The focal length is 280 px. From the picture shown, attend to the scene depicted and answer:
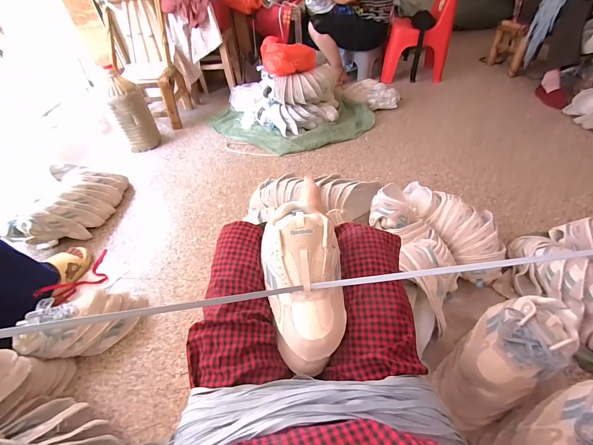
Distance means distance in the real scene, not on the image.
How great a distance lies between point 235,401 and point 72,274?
36.36 inches

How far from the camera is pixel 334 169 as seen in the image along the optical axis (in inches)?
51.77

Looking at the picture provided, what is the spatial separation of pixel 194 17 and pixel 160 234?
1.23 m

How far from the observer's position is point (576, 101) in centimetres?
138.4

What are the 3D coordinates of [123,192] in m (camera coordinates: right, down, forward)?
(-0.788, -0.136, 1.290)

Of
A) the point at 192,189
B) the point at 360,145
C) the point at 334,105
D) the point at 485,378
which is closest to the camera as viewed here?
the point at 485,378

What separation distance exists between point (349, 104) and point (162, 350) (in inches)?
60.70

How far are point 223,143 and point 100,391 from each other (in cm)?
121.1

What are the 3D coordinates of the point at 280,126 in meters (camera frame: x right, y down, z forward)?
(-0.085, -0.518, 1.524)

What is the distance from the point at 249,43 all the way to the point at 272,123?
82.4cm

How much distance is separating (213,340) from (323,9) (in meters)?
2.12

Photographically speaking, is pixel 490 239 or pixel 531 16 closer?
pixel 490 239

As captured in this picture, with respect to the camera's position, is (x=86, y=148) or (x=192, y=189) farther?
(x=86, y=148)

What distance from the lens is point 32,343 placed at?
0.74m

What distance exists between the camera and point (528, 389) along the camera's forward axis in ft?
1.84

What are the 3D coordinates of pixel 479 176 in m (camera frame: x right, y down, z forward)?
(0.788, -0.200, 1.220)

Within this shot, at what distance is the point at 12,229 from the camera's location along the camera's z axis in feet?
3.41

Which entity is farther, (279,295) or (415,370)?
(279,295)

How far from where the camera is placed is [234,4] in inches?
67.10

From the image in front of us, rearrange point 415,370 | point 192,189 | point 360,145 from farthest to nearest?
point 360,145 > point 192,189 > point 415,370

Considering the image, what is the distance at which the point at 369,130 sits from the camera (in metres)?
1.52

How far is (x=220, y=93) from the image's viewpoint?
199.7 centimetres

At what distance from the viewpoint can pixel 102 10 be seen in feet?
5.06
